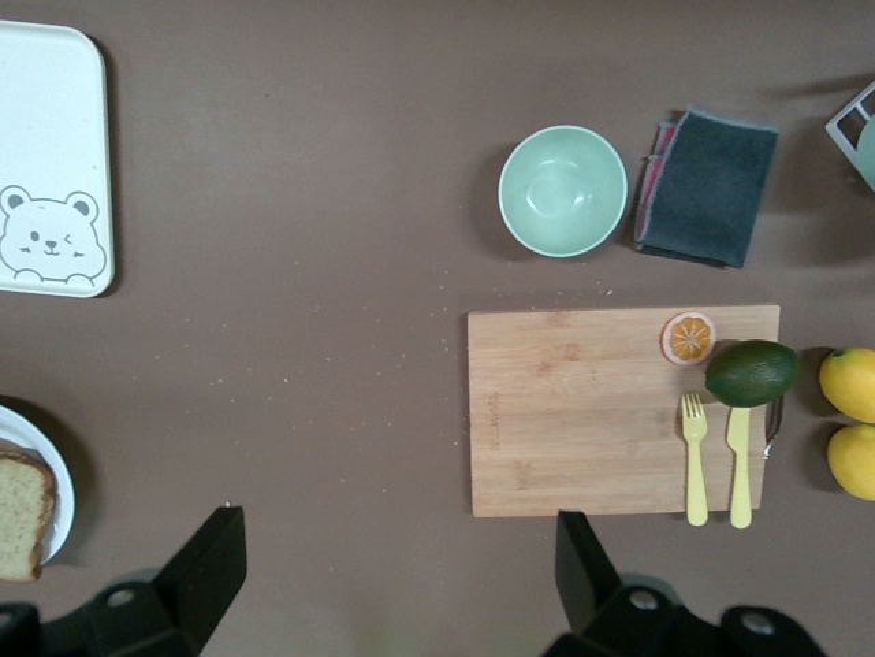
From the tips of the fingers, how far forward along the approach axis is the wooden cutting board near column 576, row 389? About 40.3 centimetres.
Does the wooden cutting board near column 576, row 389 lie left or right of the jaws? From what I can see, right.
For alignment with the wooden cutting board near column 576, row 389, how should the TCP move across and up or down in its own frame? Go 16.1 centimetres to the right and 5.1 centimetres down.
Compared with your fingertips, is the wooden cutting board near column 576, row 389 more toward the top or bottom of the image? The wooden cutting board near column 576, row 389 is closer to the top edge than the fingertips.
